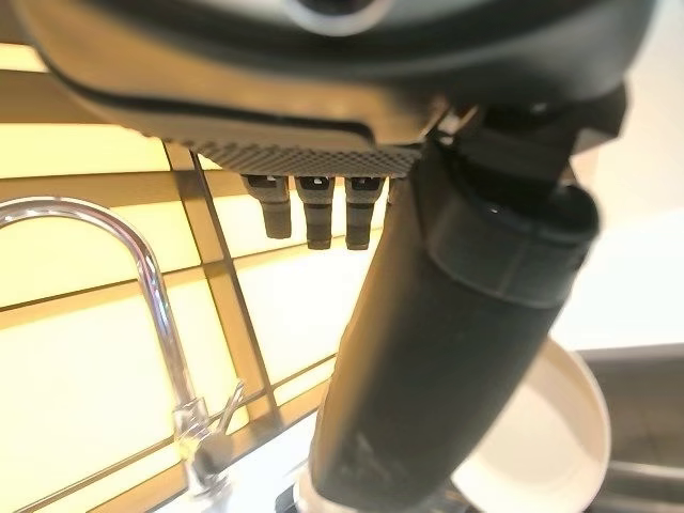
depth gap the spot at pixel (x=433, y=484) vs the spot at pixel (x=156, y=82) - 32 millimeters
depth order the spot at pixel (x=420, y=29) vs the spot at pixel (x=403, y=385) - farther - the spot at pixel (x=403, y=385)
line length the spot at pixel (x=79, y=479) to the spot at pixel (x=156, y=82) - 554 millimeters
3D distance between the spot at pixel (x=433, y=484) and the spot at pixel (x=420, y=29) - 91 millimeters
